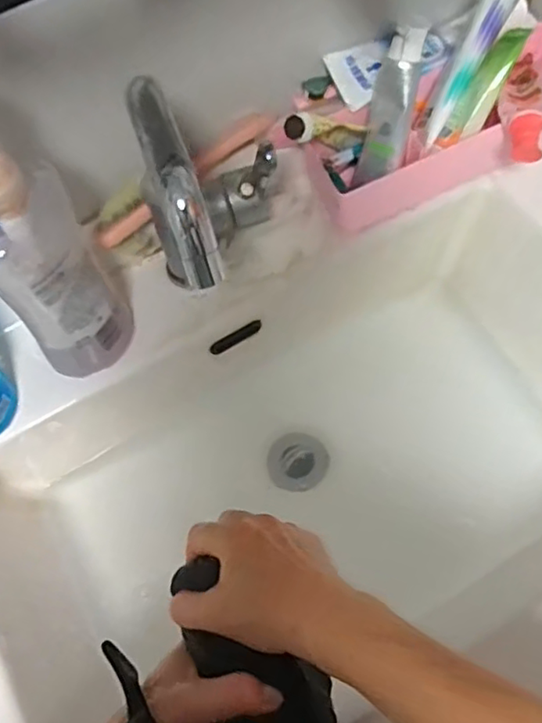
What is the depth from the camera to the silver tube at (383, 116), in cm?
50.2
